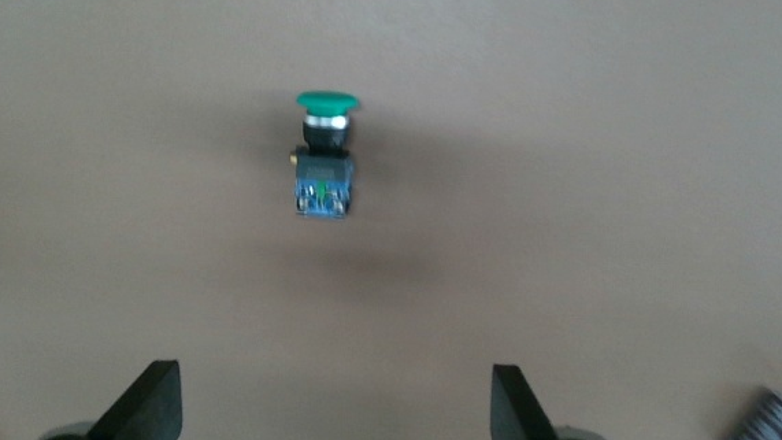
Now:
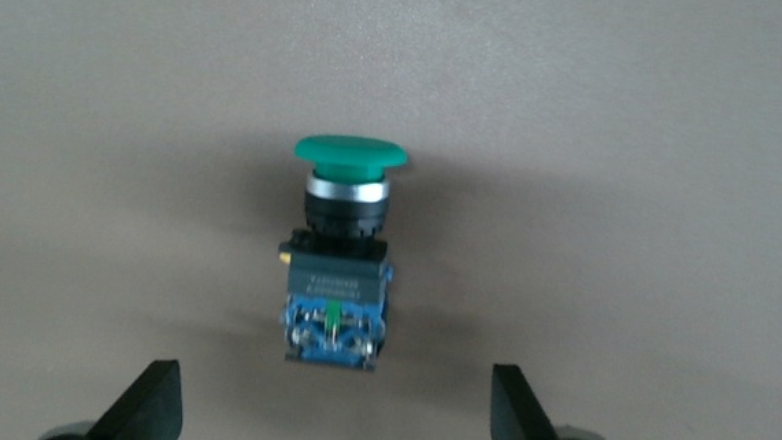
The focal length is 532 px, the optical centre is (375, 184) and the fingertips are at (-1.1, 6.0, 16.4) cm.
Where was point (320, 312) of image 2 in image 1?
[314, 188]
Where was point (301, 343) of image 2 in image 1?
[304, 205]
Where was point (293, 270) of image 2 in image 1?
[298, 165]
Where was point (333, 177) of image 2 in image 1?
[318, 113]
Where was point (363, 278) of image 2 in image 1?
[336, 168]
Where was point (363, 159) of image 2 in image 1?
[334, 103]
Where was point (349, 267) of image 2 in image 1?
[329, 162]
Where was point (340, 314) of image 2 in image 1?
[324, 188]
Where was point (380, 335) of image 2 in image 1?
[346, 199]
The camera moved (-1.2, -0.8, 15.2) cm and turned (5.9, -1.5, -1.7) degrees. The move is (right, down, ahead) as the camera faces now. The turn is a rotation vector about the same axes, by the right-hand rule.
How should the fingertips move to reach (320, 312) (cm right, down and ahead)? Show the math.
Same point in image 1: (314, 188)
Lens distortion: small
Corrected for the turn = (314, 188) rotated by (-5.9, 1.5, 1.7) degrees = (327, 241)
Disparity in y = 241 - 312 = -71 px
Pixels from centre = 241 - 184 = 57 px
Depth = (focal length * move down - pixels from centre * move ahead) / disparity = (532 * (-0.8) - 57 * 15.2) / (-71) = (-425.6 - 866.4) / (-71) = -1292 / (-71) = 18.2 cm
Right of the camera = (x - centre x) * depth / focal length = (320 - 375) * 18.2 / 532 = -1.9 cm
Down from the camera = (y - centre y) * depth / focal length = (312 - 184) * 18.2 / 532 = 4.4 cm
Offset = (right, down, depth) - fingertips = (-1.9, 4.4, 18.2) - (-1.1, 6.0, 16.4) = (-0.8, -1.6, 1.8) cm
Would the fingertips close on that exact spot? no
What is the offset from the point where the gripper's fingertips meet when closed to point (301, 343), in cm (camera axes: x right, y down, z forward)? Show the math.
Same point in image 1: (304, 205)
Lens distortion: small
Corrected for the turn = (304, 205) rotated by (-5.9, 1.5, 1.7) degrees = (316, 258)
Disparity in y = 258 - 343 = -85 px
Pixels from centre = 258 - 184 = 74 px
Depth = (focal length * move down - pixels from centre * move ahead) / disparity = (532 * (-0.8) - 74 * 15.2) / (-85) = (-425.6 - 1124.8) / (-85) = -1550.4 / (-85) = 18.2 cm
Right of the camera = (x - centre x) * depth / focal length = (301 - 375) * 18.2 / 532 = -2.5 cm
Down from the camera = (y - centre y) * depth / focal length = (343 - 184) * 18.2 / 532 = 5.4 cm
Offset = (right, down, depth) - fingertips = (-2.5, 5.4, 18.2) - (-1.1, 6.0, 16.4) = (-1.4, -0.6, 1.8) cm
Would the fingertips close on that exact spot? no
